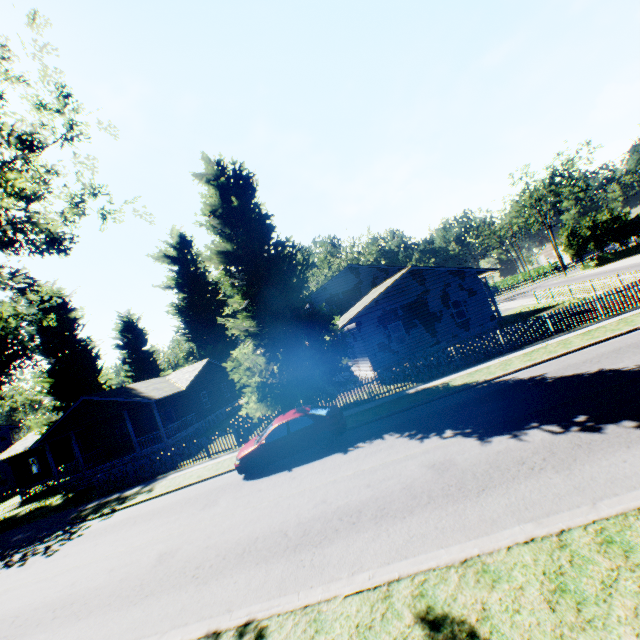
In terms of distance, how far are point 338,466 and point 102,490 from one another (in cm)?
1965

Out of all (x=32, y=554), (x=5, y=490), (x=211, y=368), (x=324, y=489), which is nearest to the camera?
(x=324, y=489)

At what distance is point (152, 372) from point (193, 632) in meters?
43.8

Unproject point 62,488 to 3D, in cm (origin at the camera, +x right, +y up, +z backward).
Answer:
(-2100, -1374, -2609)

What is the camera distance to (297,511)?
8672mm

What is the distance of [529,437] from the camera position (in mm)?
7957

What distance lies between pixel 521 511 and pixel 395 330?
26.9 metres

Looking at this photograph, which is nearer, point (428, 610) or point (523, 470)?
point (428, 610)

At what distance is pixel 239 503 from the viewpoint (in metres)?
10.7

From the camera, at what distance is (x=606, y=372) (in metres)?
9.98

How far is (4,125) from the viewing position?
29.3ft

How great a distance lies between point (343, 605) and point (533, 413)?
23.9ft

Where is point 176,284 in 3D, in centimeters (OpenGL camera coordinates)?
(-1902, 470, -4241)

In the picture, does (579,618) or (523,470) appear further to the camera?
(523,470)

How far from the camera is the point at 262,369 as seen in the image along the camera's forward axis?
683 inches

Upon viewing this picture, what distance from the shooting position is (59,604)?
337 inches

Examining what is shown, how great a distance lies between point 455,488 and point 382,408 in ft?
26.3

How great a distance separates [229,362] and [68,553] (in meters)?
9.40

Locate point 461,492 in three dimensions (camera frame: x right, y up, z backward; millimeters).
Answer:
(3023, -3685, -6836)

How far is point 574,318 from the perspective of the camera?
16.4 m

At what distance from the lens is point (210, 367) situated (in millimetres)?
35969

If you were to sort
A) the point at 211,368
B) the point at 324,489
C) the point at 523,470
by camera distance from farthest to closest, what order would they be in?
the point at 211,368, the point at 324,489, the point at 523,470

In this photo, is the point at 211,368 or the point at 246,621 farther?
the point at 211,368
